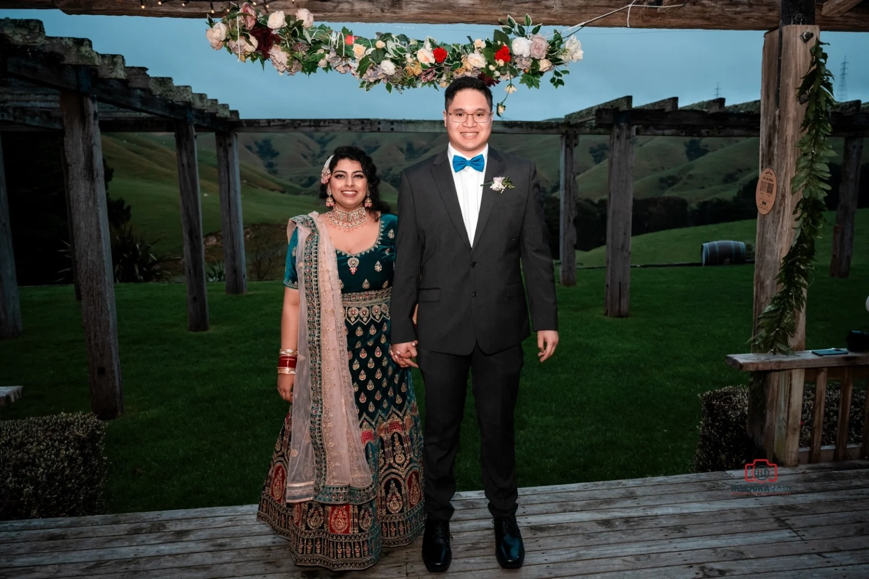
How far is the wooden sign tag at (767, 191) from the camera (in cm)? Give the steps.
Endpoints: (767, 168), (765, 214)
True size ≈ 30.8 cm
Apparent size = √((767 - 765)² + (214 - 168)²) = 46 px
Focal length ≈ 600 px
Distance = focal length · true size / apparent size = 600 · 30.8 / 46 = 401.7 cm
